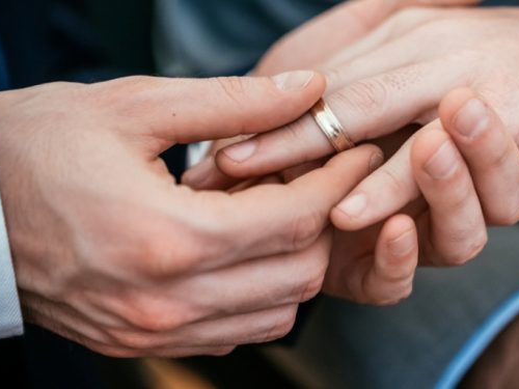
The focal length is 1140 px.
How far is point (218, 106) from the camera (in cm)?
39.0
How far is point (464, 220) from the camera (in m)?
0.409
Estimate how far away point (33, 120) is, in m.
0.383
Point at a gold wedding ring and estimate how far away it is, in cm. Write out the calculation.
Position in the image: (330, 127)
Endpoints: (316, 103), (346, 149)
Size in pixels = √((346 - 316)² + (149 - 103)²) = 55 px
Actual size ≈ 2.1 cm
Distance from the camera = focal length × actual size / size in pixels = 1140 × 2.1 / 55 = 43.5 cm
